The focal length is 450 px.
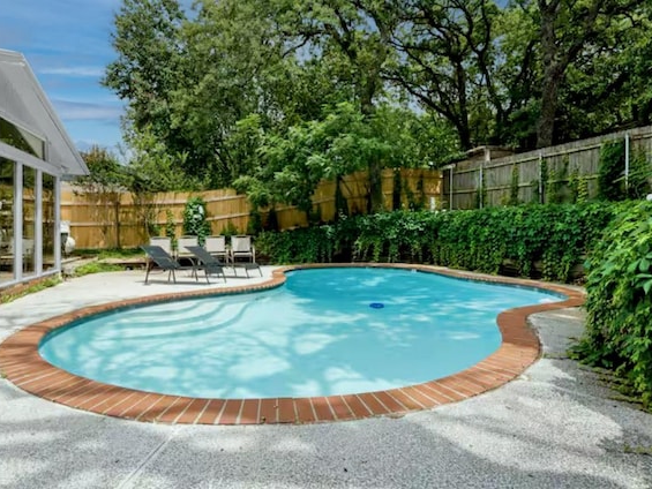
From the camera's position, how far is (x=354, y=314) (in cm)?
718

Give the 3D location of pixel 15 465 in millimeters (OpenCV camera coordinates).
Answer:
(-1439, 1024, 2033)

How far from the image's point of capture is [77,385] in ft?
10.0

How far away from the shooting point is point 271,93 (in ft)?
57.5

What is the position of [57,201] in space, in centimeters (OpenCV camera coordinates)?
(-554, -89, 907)

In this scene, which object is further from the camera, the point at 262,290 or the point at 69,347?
the point at 262,290

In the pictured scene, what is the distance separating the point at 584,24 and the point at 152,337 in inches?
693

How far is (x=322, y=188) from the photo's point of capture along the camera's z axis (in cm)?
1516

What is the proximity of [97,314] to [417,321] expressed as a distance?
14.7 ft

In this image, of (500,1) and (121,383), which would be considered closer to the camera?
(121,383)

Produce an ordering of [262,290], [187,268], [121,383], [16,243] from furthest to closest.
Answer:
[187,268] → [262,290] → [16,243] → [121,383]

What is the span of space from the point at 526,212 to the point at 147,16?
66.7 ft

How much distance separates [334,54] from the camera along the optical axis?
1779cm

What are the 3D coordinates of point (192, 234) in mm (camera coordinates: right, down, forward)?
(-4349, -319, 14426)

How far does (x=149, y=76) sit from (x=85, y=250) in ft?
36.7

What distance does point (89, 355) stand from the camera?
15.7 ft

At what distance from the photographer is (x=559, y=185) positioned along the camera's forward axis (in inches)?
428

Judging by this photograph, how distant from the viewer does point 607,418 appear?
2627mm

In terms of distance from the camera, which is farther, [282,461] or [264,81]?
[264,81]

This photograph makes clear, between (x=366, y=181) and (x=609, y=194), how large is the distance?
732cm

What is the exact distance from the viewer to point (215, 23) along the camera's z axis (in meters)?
16.4

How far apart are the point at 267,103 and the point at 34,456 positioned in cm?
1701

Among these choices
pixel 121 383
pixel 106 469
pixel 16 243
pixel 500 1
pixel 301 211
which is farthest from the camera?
pixel 500 1
